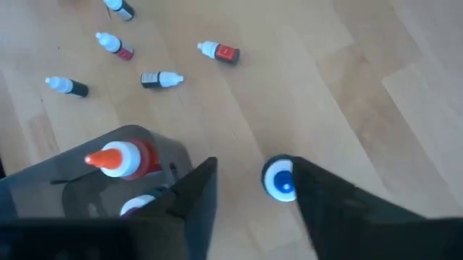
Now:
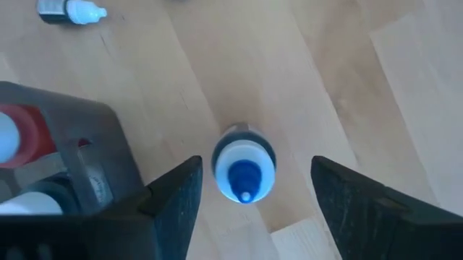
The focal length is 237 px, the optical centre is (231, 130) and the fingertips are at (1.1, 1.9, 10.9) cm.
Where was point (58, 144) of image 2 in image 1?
[163, 165]
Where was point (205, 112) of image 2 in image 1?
[253, 144]
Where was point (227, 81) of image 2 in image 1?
[269, 120]
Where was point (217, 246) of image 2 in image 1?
out of view
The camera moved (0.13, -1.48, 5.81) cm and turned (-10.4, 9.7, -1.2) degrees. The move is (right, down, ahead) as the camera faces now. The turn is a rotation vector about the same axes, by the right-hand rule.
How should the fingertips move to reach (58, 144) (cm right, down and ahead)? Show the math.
Match in image 1: (163, 165)
Lens distortion: small
Without the rotation = (163, 165) rotated by (10.4, -9.7, 1.2) degrees = (117, 121)
Shift in x = 117 − 58 = 59 px
Pixels from centre = 117 − 231 = -114 px
Depth = (focal length × move right − pixels from centre × move ahead) ÷ shift = (237 × 0.13 − (-114) × 5.81) ÷ 59 = (30.81 − (-662.34)) ÷ 59 = 693.15 ÷ 59 = 11.7 cm
Right of the camera ≈ -8.7 cm
Down from the camera ≈ 0.7 cm
Offset = (right, down, depth) − fingertips = (-8.7, 0.7, 11.7) − (1.1, 1.9, 10.9) = (-9.8, -1.2, 0.8) cm
Would the fingertips close on that exact spot? no
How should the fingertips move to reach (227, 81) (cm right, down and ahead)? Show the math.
Match in image 1: (269, 120)
Lens distortion: small
Without the rotation = (269, 120) rotated by (10.4, -9.7, 1.2) degrees = (230, 77)
Shift in y = 77 − 81 = -4 px, too small to triangulate
Depth ≈ 19.6 cm
Right of the camera = (x − centre x) × depth ÷ focal length = (227 − 231) × 19.6 ÷ 237 = -0.3 cm
Down from the camera = (y − centre y) × depth ÷ focal length = (81 − 130) × 19.6 ÷ 237 = -4.1 cm
Offset = (right, down, depth) − fingertips = (-0.3, -4.1, 19.6) − (1.1, 1.9, 10.9) = (-1.4, -6.0, 8.7) cm
Would the fingertips close on that exact spot? no
